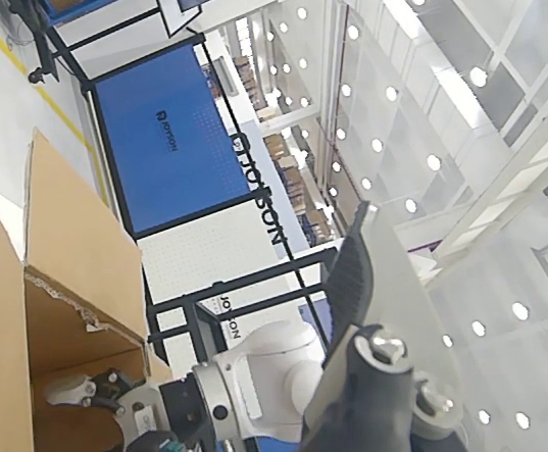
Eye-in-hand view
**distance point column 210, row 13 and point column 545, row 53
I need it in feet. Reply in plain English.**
A straight line from point column 210, row 13 to point column 545, row 53 would be 9.9 ft long.

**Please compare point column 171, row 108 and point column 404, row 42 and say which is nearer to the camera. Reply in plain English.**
The nearer to the camera, of point column 171, row 108 and point column 404, row 42, is point column 171, row 108.

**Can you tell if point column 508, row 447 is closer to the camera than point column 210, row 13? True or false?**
false

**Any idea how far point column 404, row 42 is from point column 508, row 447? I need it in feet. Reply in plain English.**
The segment joining point column 404, row 42 and point column 508, row 447 has a length of 16.2 ft.

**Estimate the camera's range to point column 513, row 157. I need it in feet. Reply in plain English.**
Point column 513, row 157 sits 17.1 ft from the camera.

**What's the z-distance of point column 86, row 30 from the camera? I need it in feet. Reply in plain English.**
Along the camera's viewing axis, point column 86, row 30 is 11.0 ft out.

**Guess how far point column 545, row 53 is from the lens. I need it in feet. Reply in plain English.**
Along the camera's viewing axis, point column 545, row 53 is 16.0 ft out.

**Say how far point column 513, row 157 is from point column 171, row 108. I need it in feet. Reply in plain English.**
Straight-line distance, point column 513, row 157 to point column 171, row 108: 10.7 ft.

